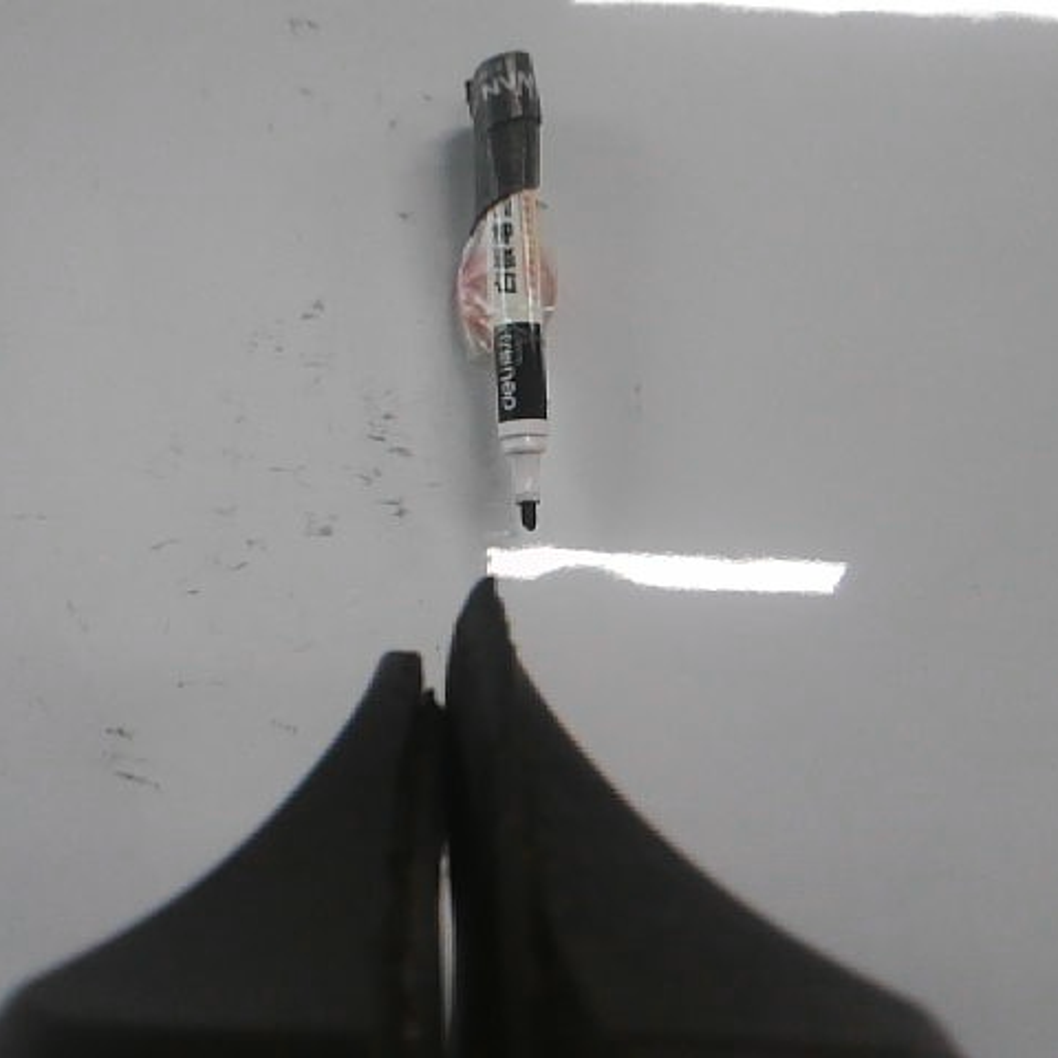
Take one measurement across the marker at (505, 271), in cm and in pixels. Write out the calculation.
Actual size ≈ 11.5 cm
Edges: (505, 54), (505, 452)
Size in the image = 452 - 54 = 398 px
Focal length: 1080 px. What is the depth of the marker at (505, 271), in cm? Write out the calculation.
Distance from the camera = focal length × actual size / size in the image = 1080 × 11.5 / 398 = 31.2 cm
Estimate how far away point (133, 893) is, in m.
0.31
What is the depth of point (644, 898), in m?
0.07
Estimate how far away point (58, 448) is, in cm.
32.3
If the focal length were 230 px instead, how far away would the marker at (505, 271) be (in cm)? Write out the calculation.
Distance from the camera = focal length × actual size / size in the image = 230 × 11.5 / 398 = 6.6 cm
